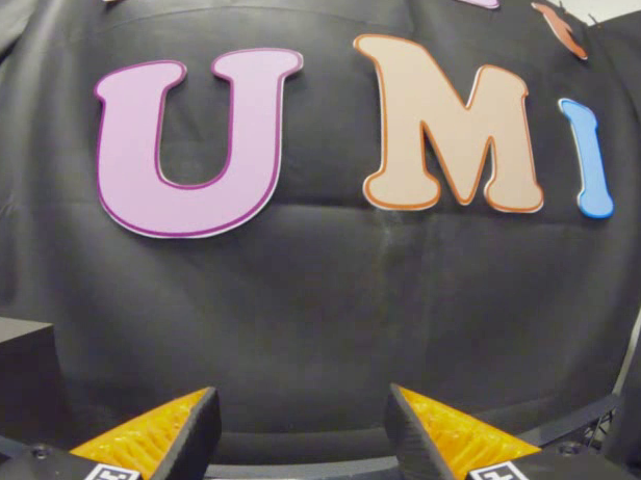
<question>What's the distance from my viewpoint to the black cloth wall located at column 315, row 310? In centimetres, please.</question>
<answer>40.7 centimetres</answer>
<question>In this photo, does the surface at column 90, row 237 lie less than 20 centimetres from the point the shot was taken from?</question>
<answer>No</answer>
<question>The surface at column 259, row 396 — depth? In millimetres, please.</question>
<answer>388 millimetres</answer>
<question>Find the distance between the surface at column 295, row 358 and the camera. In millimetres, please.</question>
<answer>399 millimetres</answer>
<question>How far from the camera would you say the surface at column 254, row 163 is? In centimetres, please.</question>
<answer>40.3 centimetres</answer>
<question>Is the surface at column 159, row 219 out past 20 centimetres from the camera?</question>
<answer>Yes</answer>
